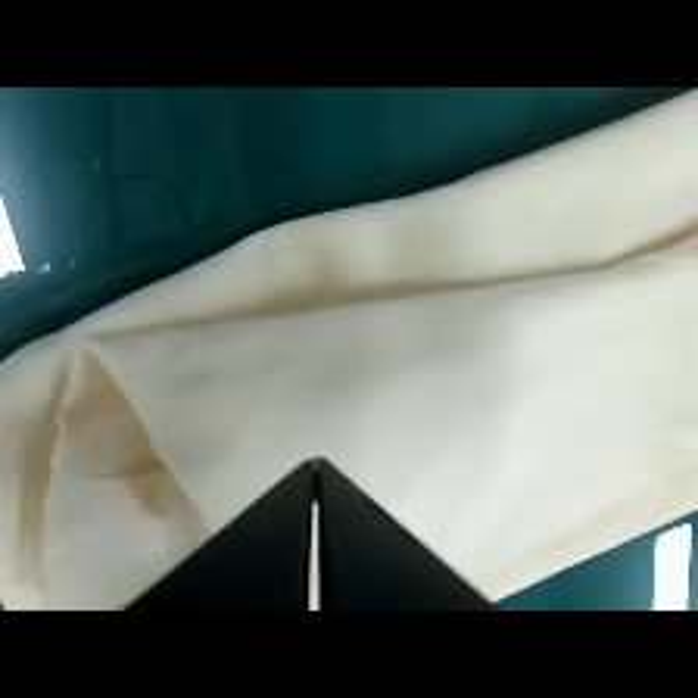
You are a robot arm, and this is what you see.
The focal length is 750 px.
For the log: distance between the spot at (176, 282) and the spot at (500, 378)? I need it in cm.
11.4cm.
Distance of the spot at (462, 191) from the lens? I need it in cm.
24.1cm.
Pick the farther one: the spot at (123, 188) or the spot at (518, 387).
The spot at (518, 387).
